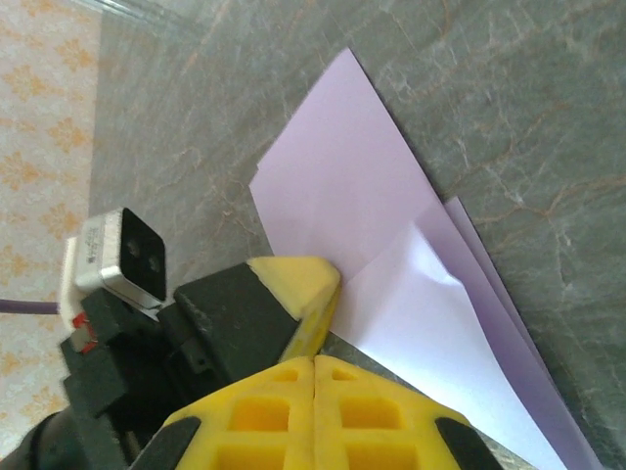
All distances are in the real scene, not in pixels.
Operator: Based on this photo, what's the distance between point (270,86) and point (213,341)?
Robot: approx. 16.3 cm
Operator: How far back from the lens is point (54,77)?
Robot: approx. 61.7 cm
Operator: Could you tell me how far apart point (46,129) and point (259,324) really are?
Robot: approx. 64.2 cm
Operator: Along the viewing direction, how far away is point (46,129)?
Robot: approx. 60.1 cm
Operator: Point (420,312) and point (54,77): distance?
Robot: approx. 72.0 cm
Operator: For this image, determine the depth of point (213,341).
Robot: approx. 14.6 cm
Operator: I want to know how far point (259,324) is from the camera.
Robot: approx. 14.7 cm
